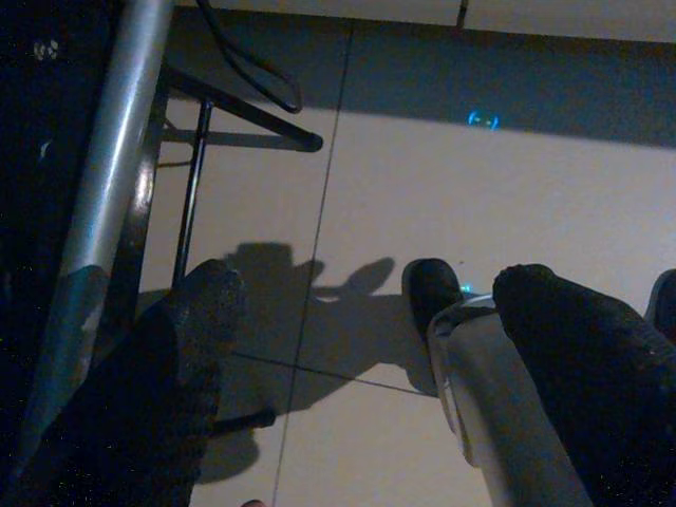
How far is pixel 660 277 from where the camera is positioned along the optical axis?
1.794ft

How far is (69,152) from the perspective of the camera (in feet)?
0.685

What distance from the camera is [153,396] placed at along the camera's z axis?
2.62 inches

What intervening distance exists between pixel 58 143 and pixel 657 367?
0.247 metres

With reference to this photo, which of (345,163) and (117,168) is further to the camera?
(345,163)

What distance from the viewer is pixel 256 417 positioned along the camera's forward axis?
25.20 inches

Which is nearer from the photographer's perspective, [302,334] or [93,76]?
[93,76]

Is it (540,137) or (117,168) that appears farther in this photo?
(540,137)

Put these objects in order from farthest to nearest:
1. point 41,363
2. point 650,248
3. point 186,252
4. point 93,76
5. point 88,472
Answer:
point 650,248, point 186,252, point 93,76, point 41,363, point 88,472

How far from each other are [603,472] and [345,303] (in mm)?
559

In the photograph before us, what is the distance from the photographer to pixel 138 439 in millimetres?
63

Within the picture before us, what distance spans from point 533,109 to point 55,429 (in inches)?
24.60

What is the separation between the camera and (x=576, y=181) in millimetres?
563

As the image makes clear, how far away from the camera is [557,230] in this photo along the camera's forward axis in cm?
56.8

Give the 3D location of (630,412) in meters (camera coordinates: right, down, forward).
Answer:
(0.042, 0.023, 0.061)

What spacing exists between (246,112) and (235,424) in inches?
17.73

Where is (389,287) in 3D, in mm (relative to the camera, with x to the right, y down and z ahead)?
(70, 47, 607)

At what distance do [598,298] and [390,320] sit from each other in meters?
0.542

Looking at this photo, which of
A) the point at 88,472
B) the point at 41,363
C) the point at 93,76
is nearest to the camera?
the point at 88,472

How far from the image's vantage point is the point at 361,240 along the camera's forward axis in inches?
24.08

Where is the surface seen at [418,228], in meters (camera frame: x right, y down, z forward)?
(0.110, -0.036, 0.596)

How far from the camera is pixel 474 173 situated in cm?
58.1

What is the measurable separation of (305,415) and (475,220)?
0.372 meters
